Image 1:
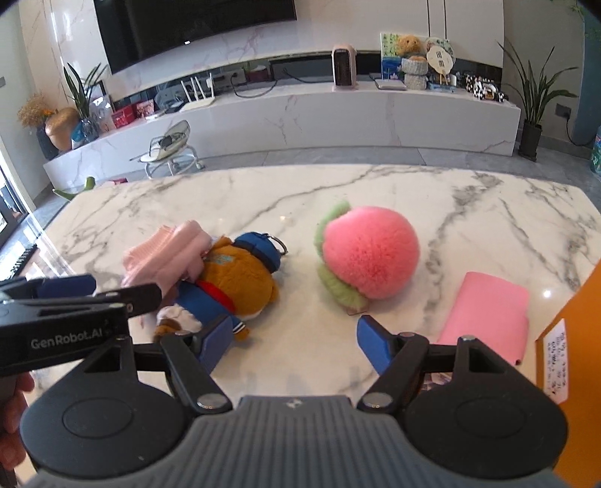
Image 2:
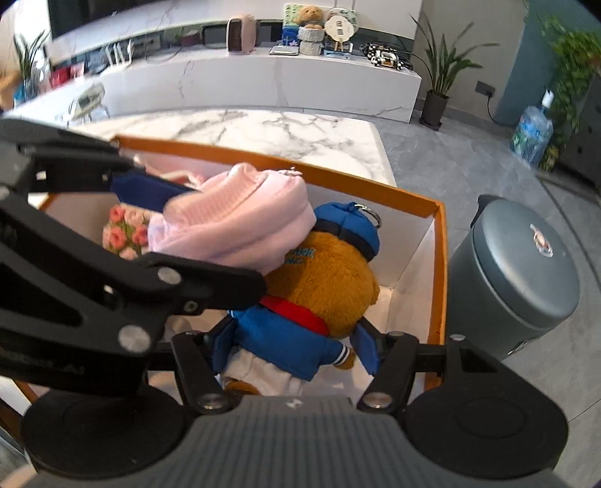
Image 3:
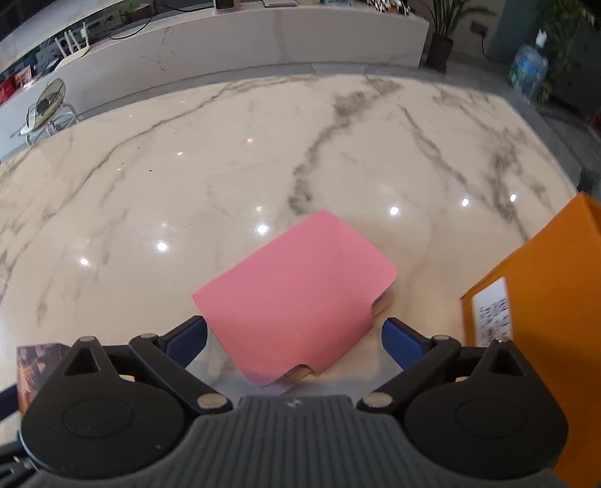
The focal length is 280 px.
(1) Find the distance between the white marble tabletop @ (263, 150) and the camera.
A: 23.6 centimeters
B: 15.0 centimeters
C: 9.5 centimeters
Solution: A
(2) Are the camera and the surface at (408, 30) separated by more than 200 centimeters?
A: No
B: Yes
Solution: A
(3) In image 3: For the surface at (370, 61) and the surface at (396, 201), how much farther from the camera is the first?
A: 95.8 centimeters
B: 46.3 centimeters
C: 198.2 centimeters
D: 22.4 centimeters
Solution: A
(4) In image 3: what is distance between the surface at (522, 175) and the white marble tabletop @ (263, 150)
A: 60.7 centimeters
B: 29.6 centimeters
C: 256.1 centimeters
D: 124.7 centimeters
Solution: B
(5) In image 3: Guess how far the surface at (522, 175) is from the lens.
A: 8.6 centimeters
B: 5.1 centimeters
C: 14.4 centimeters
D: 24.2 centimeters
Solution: D
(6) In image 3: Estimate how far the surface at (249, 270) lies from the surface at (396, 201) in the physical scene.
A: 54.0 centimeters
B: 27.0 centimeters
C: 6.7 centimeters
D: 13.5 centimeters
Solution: D
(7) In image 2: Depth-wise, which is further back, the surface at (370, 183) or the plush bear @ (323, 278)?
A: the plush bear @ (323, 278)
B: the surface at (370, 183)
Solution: B
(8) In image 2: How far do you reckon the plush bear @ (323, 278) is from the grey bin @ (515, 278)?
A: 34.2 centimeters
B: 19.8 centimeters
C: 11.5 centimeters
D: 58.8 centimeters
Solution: A
